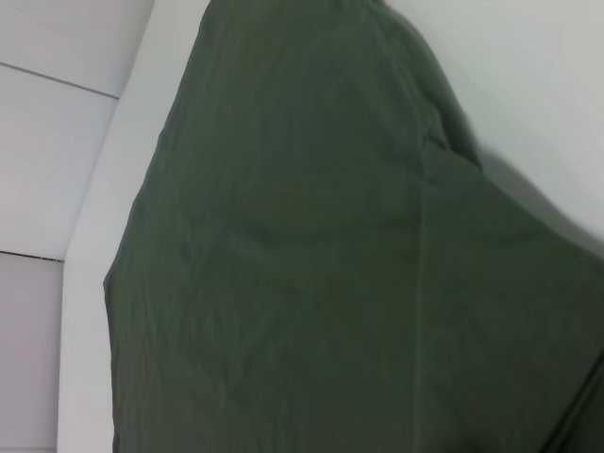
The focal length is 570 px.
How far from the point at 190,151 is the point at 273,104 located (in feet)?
0.573

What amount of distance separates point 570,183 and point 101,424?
0.630 metres

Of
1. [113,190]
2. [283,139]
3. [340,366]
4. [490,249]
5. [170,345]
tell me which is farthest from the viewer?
[113,190]

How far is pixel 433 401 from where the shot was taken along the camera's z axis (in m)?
0.218

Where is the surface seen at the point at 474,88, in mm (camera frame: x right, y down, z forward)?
(70, -59, 243)

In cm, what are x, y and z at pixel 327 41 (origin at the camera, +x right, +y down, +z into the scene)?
(1.2, -11.3, 35.0)

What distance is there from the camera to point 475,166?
8.51 inches

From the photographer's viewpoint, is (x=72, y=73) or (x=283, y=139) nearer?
(x=283, y=139)

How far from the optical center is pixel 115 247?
30.37 inches

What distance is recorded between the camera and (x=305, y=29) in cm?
38.0

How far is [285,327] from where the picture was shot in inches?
13.07

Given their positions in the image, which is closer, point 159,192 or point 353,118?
point 353,118

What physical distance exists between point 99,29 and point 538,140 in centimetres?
78.5

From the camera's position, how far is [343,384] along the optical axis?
27.3 centimetres

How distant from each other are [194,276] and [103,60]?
1.773 feet

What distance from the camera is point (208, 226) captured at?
1.555 feet

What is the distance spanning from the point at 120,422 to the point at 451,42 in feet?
1.664

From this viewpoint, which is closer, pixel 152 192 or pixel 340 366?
pixel 340 366

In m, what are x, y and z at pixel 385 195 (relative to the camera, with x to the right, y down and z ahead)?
(0.037, -0.015, 0.271)

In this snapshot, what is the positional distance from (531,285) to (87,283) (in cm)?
82.5

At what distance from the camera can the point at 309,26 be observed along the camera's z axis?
0.374 m

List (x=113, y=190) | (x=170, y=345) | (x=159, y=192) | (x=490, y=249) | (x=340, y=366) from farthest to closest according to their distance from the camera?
(x=113, y=190)
(x=159, y=192)
(x=170, y=345)
(x=340, y=366)
(x=490, y=249)

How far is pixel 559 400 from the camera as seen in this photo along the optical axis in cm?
17.4
